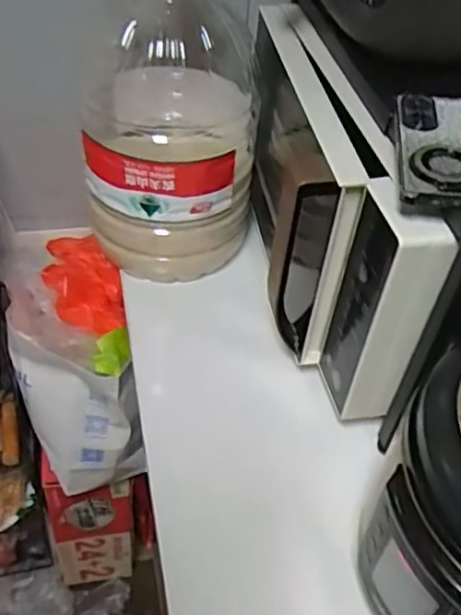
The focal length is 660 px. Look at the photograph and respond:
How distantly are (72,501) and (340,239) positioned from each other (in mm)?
731

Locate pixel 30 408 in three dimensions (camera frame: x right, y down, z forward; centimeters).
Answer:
(-30.1, 15.3, 99.1)

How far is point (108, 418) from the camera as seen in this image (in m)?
0.952

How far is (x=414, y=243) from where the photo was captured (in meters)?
0.549

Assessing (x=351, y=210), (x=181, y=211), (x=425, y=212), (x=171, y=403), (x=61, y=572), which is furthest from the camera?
(x=61, y=572)

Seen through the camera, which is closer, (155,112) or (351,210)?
(351,210)

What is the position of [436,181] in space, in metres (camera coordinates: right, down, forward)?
(0.174, -0.106, 0.550)

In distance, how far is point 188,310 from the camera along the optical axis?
949 mm

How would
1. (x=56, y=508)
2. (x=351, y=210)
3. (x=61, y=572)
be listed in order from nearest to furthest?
(x=351, y=210) < (x=56, y=508) < (x=61, y=572)

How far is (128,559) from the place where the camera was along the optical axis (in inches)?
50.98

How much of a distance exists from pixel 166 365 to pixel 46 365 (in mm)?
168

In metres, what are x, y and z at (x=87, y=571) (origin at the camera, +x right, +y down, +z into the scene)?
(-0.289, 0.533, 1.328)

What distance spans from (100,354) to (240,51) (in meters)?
0.447

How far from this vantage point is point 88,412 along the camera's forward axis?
3.111 ft

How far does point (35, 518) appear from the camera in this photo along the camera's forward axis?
47.10 inches

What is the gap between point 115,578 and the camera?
4.490 feet

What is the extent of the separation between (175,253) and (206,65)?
0.270 m

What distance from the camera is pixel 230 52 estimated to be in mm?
862

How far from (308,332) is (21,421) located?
0.556 m

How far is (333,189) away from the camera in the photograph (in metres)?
0.620

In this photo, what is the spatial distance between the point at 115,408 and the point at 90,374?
75mm

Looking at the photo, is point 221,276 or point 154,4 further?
point 221,276

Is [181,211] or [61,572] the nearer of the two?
[181,211]
